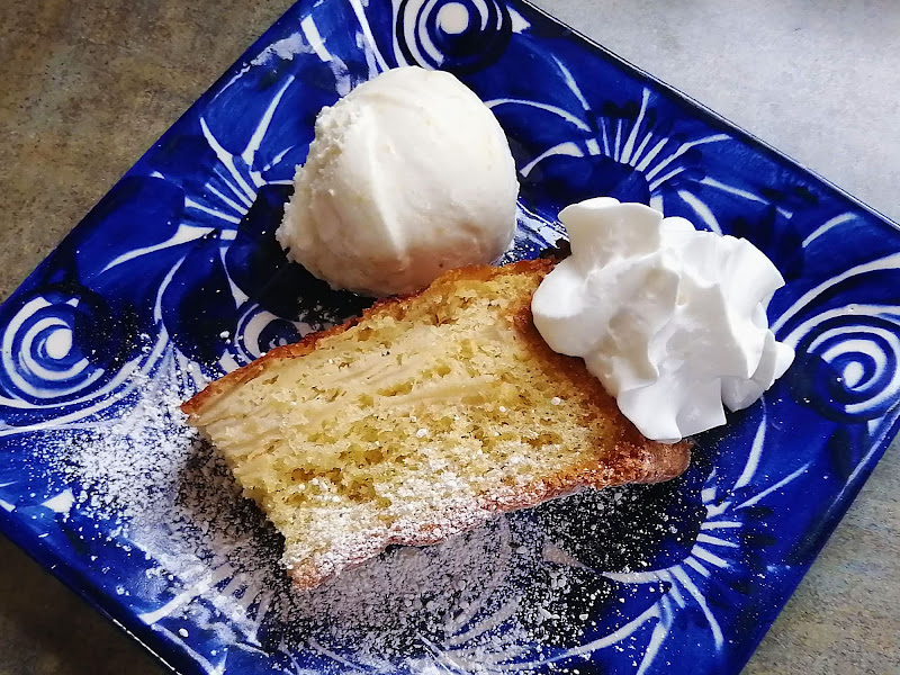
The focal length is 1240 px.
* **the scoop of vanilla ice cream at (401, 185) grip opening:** 2 inches
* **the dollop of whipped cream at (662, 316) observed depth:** 11 inches
